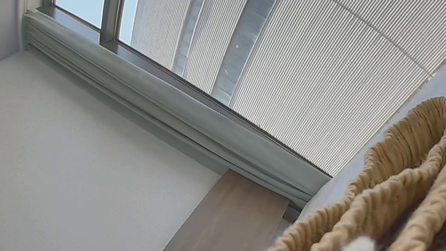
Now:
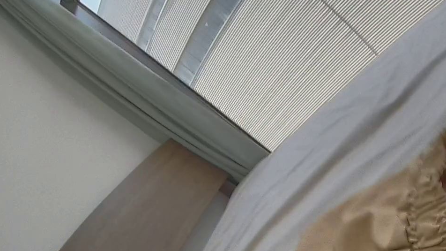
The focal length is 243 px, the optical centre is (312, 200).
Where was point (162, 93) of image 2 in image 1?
[217, 126]
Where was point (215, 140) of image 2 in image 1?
[275, 168]
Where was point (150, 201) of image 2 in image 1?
[218, 235]
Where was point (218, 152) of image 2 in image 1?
[278, 179]
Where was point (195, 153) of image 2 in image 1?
[255, 182]
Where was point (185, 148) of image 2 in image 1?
[244, 177]
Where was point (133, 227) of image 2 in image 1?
out of view
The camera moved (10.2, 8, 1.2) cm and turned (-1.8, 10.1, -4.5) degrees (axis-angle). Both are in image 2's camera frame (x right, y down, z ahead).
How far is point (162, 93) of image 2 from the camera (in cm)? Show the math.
In image 1: (217, 126)
Lens distortion: too large to triangulate
Depth ≈ 99.7 cm
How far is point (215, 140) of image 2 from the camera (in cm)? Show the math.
In image 1: (275, 168)
Lens distortion: too large to triangulate
Depth ≈ 115.5 cm
